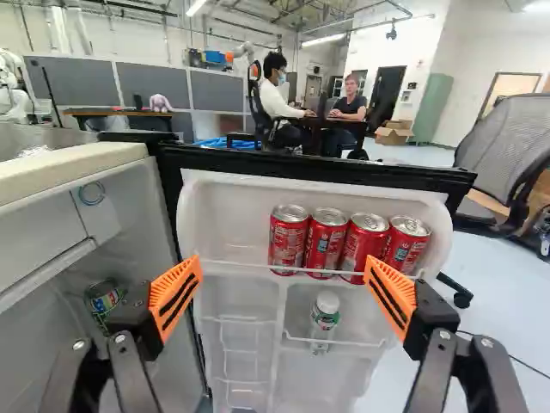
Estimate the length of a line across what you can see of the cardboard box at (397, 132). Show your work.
Actual span ≈ 112.0 cm
Endpoints: (375, 132), (412, 132)
Span in pixels = 412 - 375 = 37 px
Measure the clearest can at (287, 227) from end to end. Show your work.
Actual span ≈ 9.0 cm
Endpoints: (284, 265), (290, 205)
Span in pixels = √((290 - 284)² + (265 - 205)²) = 60 px
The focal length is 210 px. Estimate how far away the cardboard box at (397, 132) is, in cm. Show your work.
Depth = focal length · actual span / span in pixels = 210 · 112.0 / 37 = 635.7 cm
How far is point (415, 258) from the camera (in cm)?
29.2
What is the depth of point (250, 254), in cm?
35.5
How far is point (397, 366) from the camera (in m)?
0.801
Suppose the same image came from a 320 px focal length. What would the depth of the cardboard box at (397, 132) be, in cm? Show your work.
Depth = focal length · actual span / span in pixels = 320 · 112.0 / 37 = 968.6 cm
